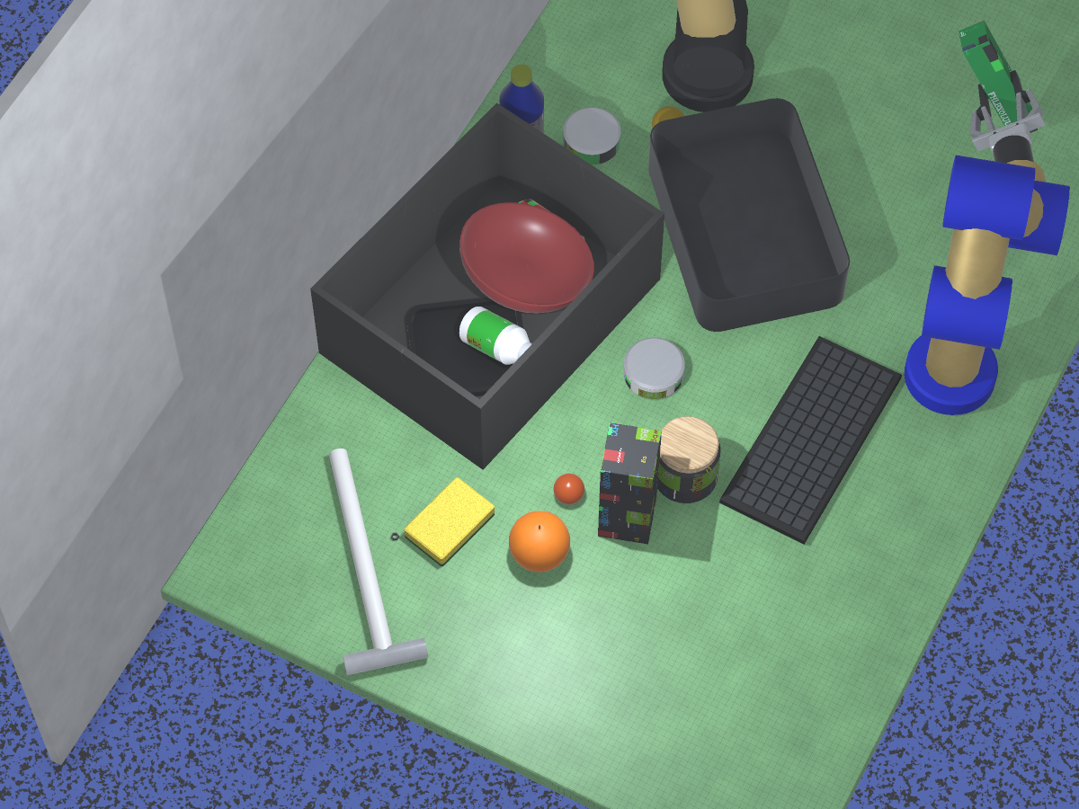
(1) Compute the depth of the can located at (593,135) in camera coordinates. (in metres) Answer in JSON.
Solution: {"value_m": 4.08}
(2) what depth is the jar located at (688,459) at
(in metres) Answer in JSON.
Solution: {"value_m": 3.74}
(3) Depth check: is the spot at (676,423) in front of the spot at (484,43) from the camera's point of view? Answer in JSON.
Solution: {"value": true}
(4) Estimate the distance from the camera to the bowl located at (525,257). (in metres) Answer in JSON.
Solution: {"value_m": 3.92}
